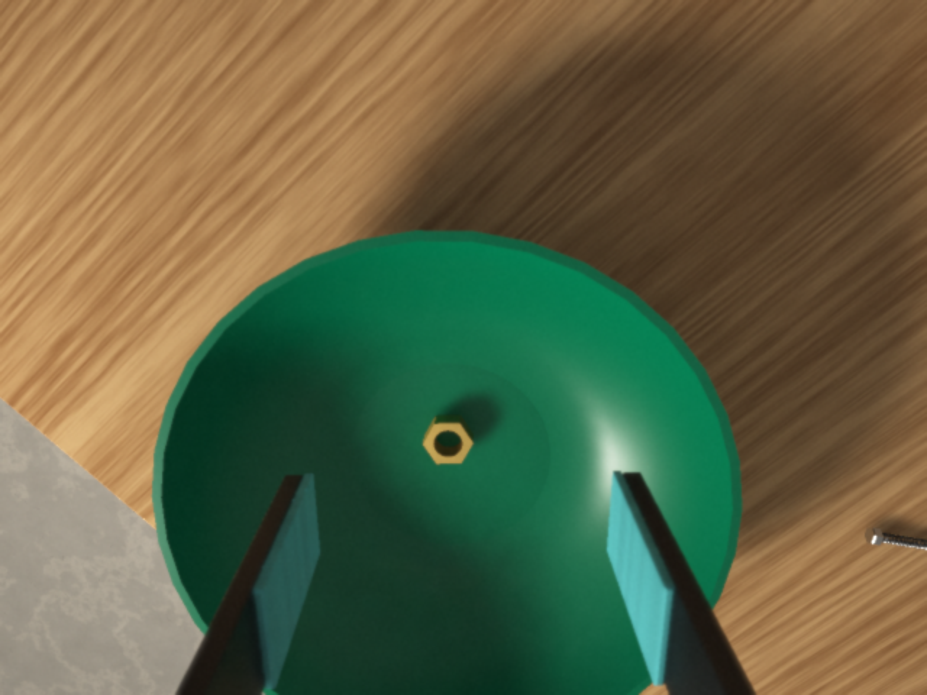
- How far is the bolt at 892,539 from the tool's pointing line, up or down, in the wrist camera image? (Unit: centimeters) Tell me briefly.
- A correction of 7.2 cm down.
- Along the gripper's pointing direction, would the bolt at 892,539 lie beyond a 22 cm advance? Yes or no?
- No
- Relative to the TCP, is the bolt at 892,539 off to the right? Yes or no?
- Yes
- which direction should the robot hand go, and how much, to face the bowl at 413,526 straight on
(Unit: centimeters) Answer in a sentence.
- That's 1.9 cm to the left and 7.0 cm down.
